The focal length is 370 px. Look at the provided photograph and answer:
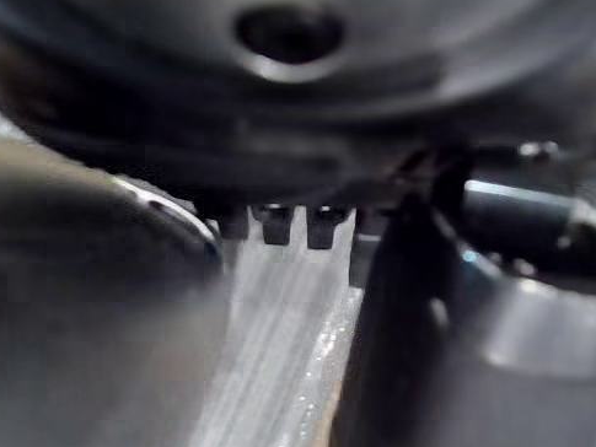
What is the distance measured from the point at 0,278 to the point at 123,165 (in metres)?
0.028

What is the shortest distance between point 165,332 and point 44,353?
0.091ft

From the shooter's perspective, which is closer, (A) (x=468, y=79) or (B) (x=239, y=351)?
(A) (x=468, y=79)

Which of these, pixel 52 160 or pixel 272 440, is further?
pixel 272 440

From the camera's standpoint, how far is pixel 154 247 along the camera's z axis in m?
0.089

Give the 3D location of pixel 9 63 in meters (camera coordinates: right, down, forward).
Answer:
(-0.038, -0.021, 0.050)

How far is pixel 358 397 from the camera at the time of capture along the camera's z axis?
2.31 inches

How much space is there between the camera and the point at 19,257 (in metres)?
0.064

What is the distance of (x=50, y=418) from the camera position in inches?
2.58

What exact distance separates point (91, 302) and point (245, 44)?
0.190 feet

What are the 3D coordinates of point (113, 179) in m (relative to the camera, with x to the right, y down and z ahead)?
(-0.043, -0.010, 0.086)

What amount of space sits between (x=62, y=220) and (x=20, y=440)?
40 millimetres

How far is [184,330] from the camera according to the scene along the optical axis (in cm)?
9.5

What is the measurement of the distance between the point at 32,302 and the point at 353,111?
0.063 meters

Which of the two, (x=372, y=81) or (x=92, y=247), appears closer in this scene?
(x=372, y=81)

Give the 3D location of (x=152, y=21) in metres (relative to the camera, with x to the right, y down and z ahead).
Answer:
(-0.017, -0.023, 0.045)

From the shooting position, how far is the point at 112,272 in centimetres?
7.8

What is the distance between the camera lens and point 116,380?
78 mm

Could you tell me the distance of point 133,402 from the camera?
8.2 cm

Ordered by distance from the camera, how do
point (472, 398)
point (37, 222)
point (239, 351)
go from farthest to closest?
point (239, 351) > point (37, 222) > point (472, 398)

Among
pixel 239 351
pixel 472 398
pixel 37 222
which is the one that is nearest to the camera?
pixel 472 398

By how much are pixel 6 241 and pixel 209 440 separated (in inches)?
23.86

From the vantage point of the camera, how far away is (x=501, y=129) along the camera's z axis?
51 mm
